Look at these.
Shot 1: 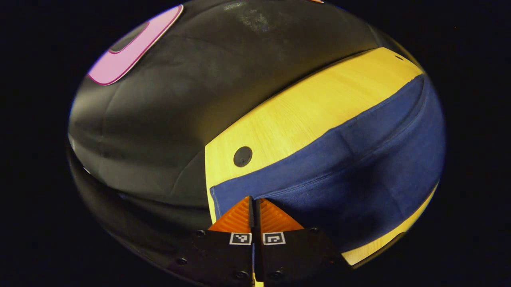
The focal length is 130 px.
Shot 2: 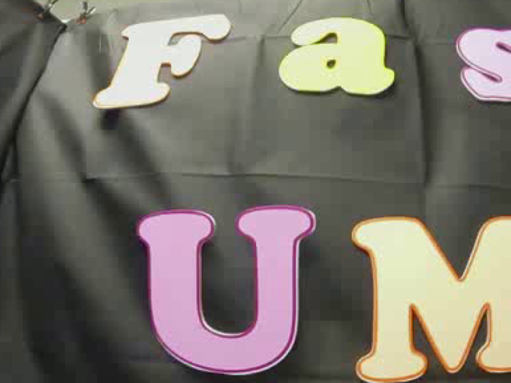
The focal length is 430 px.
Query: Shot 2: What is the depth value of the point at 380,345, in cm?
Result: That's 61.1 centimeters.
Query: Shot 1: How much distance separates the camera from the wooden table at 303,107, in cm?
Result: Its depth is about 24.8 centimeters.
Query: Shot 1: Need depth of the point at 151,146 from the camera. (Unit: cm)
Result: It's about 29.7 centimeters away.
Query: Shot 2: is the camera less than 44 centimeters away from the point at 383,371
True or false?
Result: false
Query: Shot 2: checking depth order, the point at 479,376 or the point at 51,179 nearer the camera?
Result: The point at 479,376.
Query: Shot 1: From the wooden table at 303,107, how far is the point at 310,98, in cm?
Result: ~3.4 centimeters
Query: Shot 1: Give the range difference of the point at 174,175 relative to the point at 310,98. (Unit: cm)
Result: The point at 174,175 is farther by 17.5 centimeters.
